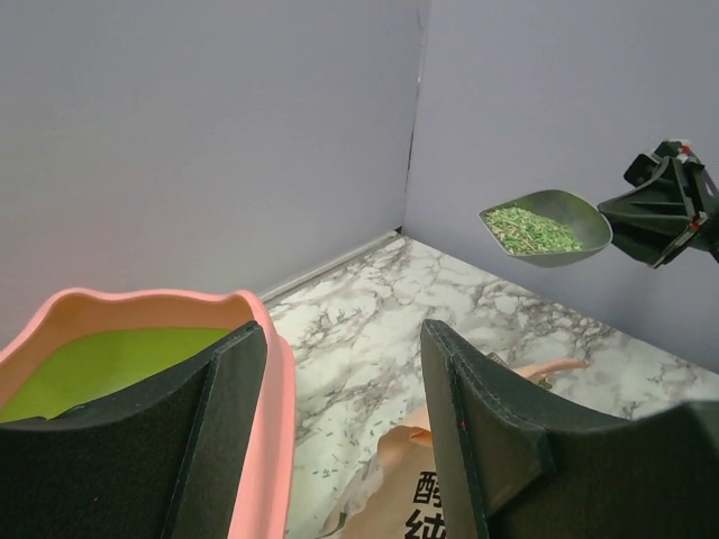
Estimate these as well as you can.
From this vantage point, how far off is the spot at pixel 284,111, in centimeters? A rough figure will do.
Around 63 cm.
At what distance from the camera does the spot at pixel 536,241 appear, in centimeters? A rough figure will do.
Roughly 38 cm.
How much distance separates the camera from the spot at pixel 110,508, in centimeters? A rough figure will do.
Its depth is about 6 cm.
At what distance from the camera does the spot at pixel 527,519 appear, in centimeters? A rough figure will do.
About 6 cm from the camera.
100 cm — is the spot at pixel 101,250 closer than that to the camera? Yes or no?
Yes.
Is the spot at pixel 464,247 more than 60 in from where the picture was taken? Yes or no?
No.
